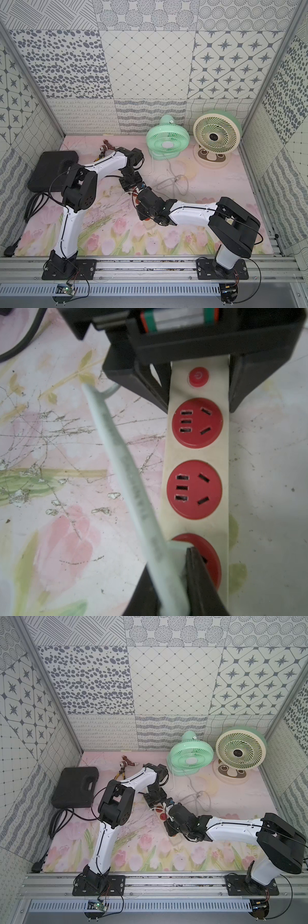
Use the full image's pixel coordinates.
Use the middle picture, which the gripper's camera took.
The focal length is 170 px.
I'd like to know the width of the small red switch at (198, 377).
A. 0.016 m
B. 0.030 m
A.
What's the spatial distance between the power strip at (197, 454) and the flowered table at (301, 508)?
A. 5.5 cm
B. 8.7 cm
B.
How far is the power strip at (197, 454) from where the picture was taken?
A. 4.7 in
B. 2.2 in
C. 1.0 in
A.
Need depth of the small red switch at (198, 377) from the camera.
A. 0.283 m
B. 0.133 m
B.
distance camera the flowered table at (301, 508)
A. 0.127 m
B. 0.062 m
A.
